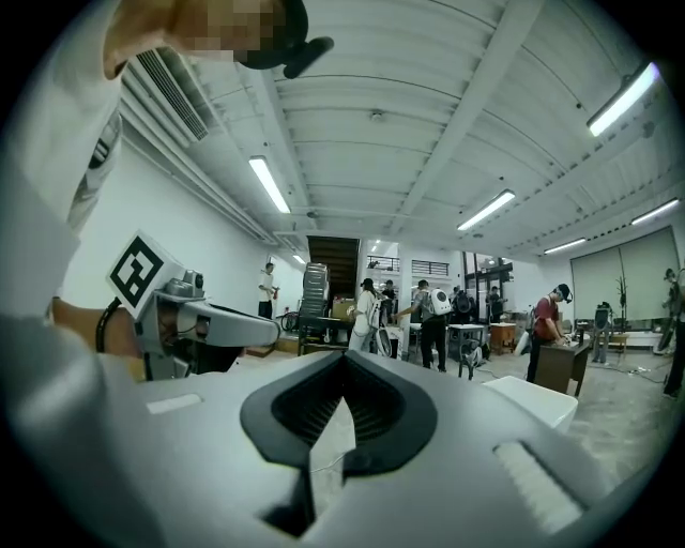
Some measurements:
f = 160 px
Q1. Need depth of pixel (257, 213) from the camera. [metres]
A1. 3.147 m

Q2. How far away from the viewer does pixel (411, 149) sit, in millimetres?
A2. 1460 mm

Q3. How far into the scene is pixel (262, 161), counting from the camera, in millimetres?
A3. 1372 mm

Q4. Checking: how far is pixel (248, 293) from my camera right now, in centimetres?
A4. 363.6 cm

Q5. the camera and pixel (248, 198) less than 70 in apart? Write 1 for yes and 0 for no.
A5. 0

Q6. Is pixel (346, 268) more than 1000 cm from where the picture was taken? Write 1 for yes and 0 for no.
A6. 0

